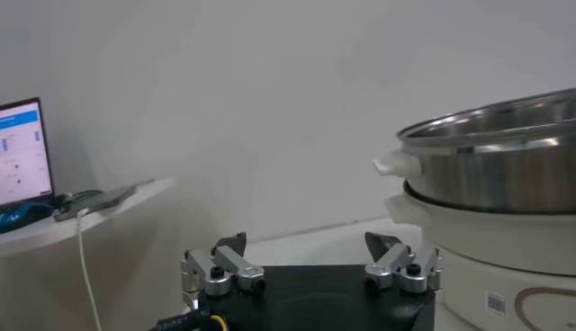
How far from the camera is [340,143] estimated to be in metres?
0.693

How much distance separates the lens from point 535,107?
1.418 ft

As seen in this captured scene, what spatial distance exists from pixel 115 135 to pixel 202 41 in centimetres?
32.8

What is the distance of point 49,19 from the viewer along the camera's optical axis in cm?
72.6

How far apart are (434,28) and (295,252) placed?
1.819 ft

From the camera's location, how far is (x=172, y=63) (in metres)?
0.709

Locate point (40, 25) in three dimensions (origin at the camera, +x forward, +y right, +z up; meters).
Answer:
(0.732, -0.617, 0.359)

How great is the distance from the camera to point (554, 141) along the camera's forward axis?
0.725 ft

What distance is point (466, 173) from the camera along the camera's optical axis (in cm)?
27.3

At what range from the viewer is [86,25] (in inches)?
28.22

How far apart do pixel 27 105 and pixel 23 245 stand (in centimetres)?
52.9

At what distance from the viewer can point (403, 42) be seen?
63.4cm

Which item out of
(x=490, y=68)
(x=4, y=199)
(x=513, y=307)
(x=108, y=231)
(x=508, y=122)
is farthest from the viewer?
(x=108, y=231)

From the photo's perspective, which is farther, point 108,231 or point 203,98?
point 108,231

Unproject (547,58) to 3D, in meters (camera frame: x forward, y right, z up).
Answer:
(0.595, 0.524, 0.225)

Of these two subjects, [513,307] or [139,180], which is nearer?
[513,307]

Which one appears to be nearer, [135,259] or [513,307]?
[513,307]

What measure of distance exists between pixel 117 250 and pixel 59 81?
0.468m

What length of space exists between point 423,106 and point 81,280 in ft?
3.378

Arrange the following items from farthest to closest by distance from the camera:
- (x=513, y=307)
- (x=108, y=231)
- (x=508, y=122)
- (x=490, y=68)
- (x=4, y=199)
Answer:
(x=108, y=231) > (x=4, y=199) > (x=490, y=68) > (x=508, y=122) > (x=513, y=307)

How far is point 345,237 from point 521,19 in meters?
0.564

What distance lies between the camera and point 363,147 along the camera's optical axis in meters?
0.687

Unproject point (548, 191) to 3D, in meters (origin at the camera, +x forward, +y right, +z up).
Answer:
(0.231, 0.204, -0.016)
